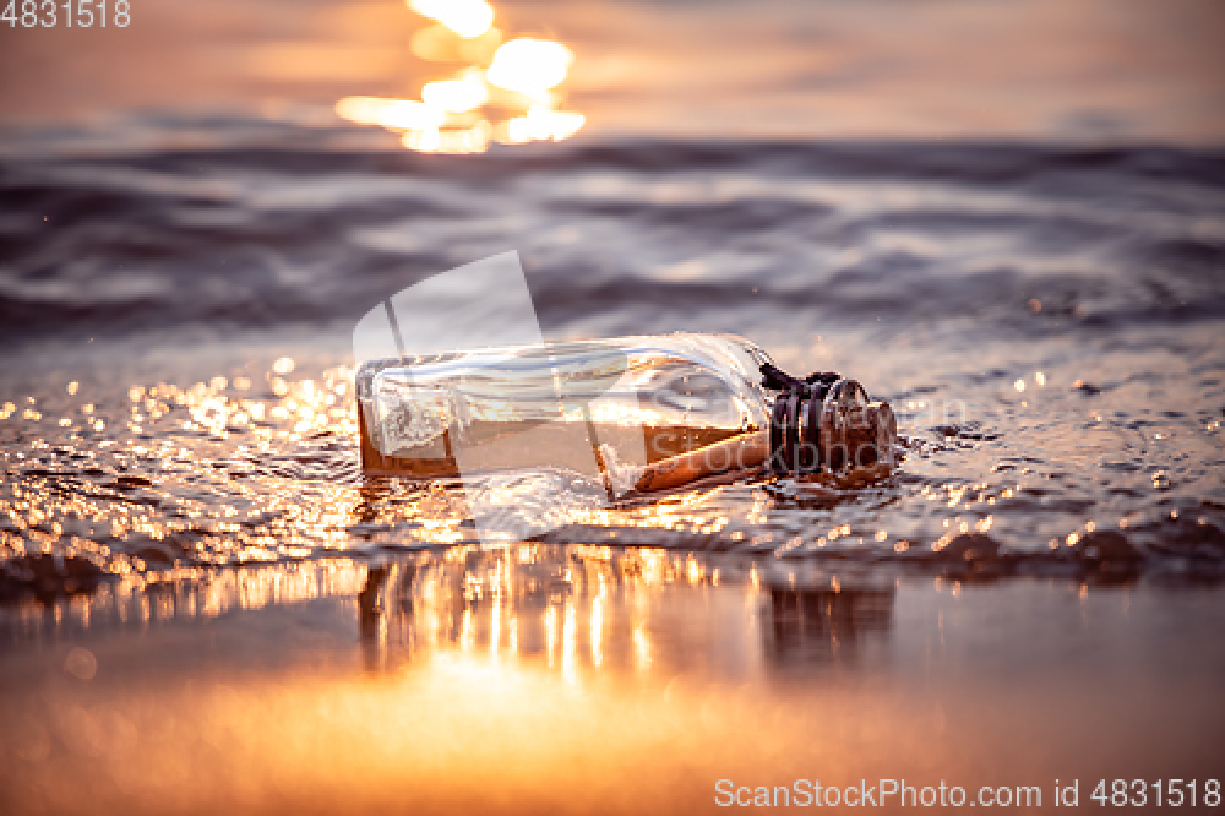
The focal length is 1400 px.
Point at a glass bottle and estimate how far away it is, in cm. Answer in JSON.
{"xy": [613, 412], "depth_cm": 42.6}
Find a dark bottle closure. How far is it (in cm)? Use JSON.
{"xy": [826, 425], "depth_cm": 40.0}
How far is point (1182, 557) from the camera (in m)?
0.359
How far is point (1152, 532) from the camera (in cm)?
36.9
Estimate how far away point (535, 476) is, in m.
0.421
